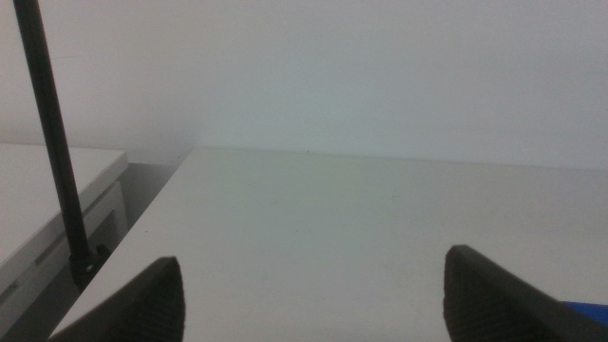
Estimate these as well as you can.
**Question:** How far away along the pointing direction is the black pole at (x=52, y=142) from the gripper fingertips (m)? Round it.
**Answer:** 0.32 m

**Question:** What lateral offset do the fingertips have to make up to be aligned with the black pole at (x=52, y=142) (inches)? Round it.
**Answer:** left 10 in

